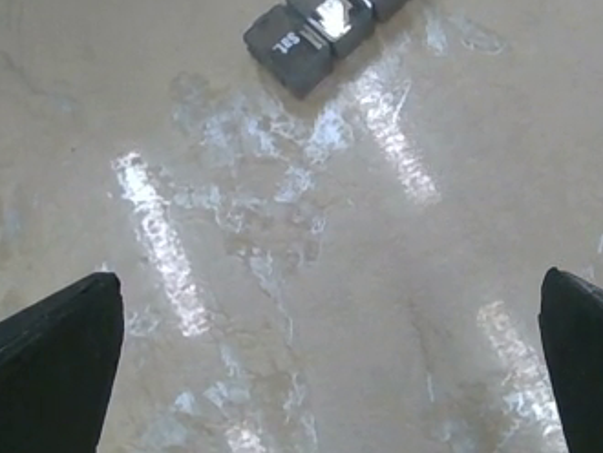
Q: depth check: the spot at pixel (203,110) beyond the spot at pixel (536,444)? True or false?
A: true
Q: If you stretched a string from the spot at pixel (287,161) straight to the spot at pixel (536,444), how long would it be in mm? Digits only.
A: 171
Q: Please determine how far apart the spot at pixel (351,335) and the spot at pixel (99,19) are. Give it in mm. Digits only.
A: 225
